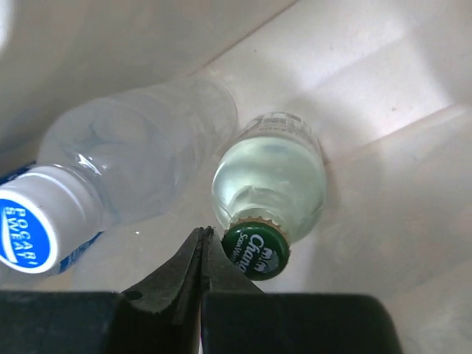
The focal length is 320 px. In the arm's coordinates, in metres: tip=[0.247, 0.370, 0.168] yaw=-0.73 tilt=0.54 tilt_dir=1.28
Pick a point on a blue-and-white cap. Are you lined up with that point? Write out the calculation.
Blue-and-white cap: at (32, 220)
Spot straight below the gripper: (253, 151)
Gap right in the image ~ -0.035 m
Gap up in the image ~ 0.032 m (as if seen from straight overhead; perspective puts the point's pixel below the landing spot)
Image right, in the arm's axes = (cos(yaw), sin(yaw)) = (cos(-0.73), sin(-0.73)) = (0.745, -0.667)
Image up, in the arm's axes = (-sin(yaw), cos(yaw)) = (0.667, 0.745)
Move = gap right * image right + gap up * image up = -0.035 * (0.745, -0.667) + 0.032 * (0.667, 0.745) = (-0.005, 0.047) m
Goal = tip + move = (0.247, 0.370) + (-0.005, 0.047) = (0.242, 0.417) m
Length of the move = sqrt((-0.005)**2 + 0.047**2) = 0.047 m
Lined up (within 0.02 m)? 0.047 >= 0.02, so no
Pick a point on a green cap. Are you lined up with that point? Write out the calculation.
Green cap: at (257, 249)
Spot straight below the gripper: (253, 151)
Gap right in the image ~ 0.027 m
Gap up in the image ~ 0.009 m (as if seen from straight overhead; perspective puts the point's pixel below the landing spot)
Image right, in the arm's axes = (cos(yaw), sin(yaw)) = (cos(-0.73), sin(-0.73)) = (0.745, -0.667)
Image up, in the arm's axes = (-sin(yaw), cos(yaw)) = (0.667, 0.745)
Move = gap right * image right + gap up * image up = 0.027 * (0.745, -0.667) + 0.009 * (0.667, 0.745) = (0.026, -0.011) m
Goal = tip + move = (0.247, 0.370) + (0.026, -0.011) = (0.273, 0.359) m
Length of the move = sqrt(0.026**2 + (-0.011)**2) = 0.028 m
Lined up (within 0.02 m)? 0.028 >= 0.02, so no
